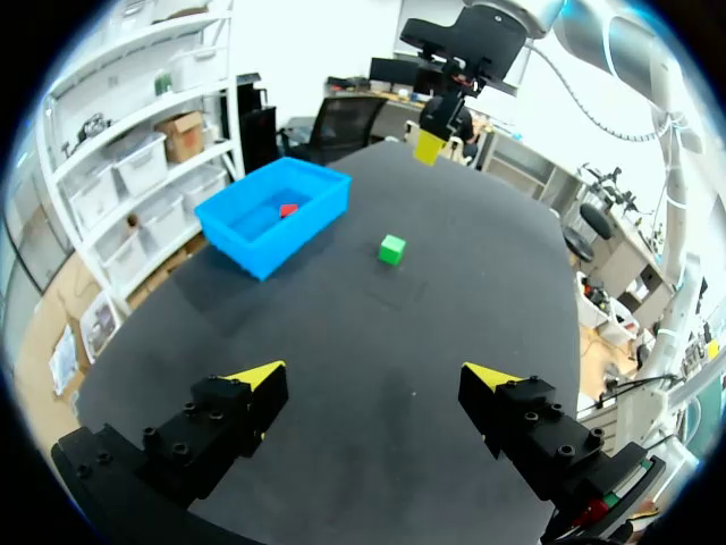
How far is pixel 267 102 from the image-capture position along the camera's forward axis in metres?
1.33

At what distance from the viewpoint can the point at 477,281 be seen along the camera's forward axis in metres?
0.37

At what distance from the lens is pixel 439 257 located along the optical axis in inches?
15.59

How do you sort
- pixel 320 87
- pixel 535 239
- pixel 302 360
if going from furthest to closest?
pixel 320 87 > pixel 535 239 > pixel 302 360

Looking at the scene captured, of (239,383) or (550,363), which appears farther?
(550,363)

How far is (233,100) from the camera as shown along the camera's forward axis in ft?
2.94

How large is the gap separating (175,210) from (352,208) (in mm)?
1220

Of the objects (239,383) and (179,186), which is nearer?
(239,383)

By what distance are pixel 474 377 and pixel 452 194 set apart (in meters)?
0.56

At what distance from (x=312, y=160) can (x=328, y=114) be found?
0.965 ft

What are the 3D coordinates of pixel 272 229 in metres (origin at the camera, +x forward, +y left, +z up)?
(0.282, 0.128, 0.061)

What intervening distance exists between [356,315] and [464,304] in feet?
0.53

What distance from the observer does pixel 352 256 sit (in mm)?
367

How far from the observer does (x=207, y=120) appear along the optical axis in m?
1.09

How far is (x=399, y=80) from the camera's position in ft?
7.08

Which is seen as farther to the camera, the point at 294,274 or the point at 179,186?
the point at 179,186

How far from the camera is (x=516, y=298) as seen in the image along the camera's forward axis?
14.30 inches

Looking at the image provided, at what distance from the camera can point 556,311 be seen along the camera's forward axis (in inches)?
14.04

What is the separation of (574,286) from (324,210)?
0.57m

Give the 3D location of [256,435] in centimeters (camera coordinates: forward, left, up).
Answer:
(6.8, 4.4, -5.9)

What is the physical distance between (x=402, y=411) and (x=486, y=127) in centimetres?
247.3

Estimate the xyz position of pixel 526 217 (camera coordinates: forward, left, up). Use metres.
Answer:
(0.574, -0.443, 0.175)

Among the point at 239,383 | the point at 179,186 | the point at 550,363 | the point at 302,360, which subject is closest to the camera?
the point at 239,383
